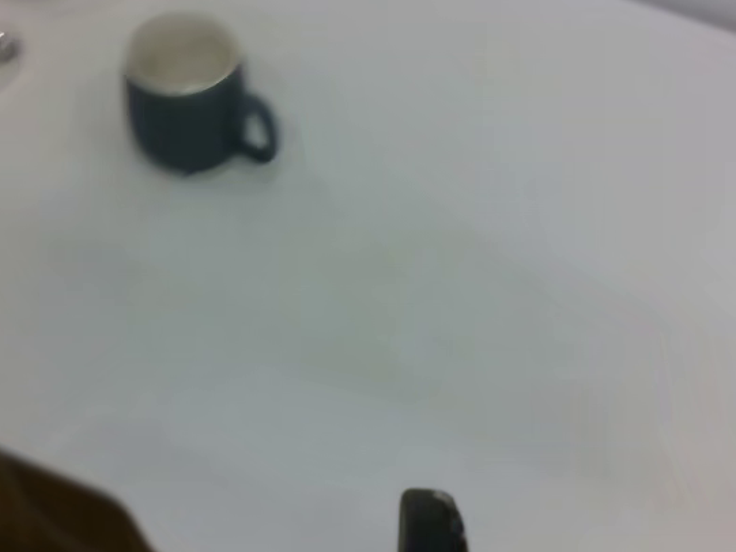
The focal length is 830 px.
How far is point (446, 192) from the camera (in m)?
0.639
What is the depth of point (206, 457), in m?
0.544
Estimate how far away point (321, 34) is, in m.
0.709
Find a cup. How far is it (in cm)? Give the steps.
Position in the image: (189, 104)
Opposite edges: (127, 101), (244, 84)
Span in pixels = √((244 − 127)² + (101 − 84)²) = 118 px
Actual span ≈ 8.6 cm
Distance = focal length × actual span ÷ span in pixels = 830 × 8.6 ÷ 118 = 60.5 cm
